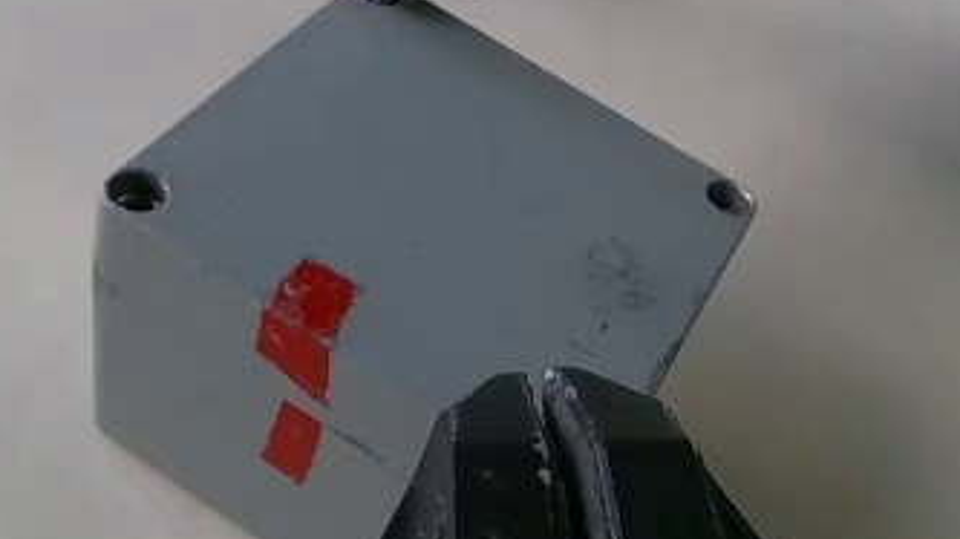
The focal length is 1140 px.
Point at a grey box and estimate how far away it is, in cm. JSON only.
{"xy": [399, 214], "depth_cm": 16.4}
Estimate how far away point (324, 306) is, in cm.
15.2
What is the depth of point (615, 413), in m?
0.08
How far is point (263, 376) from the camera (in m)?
0.16
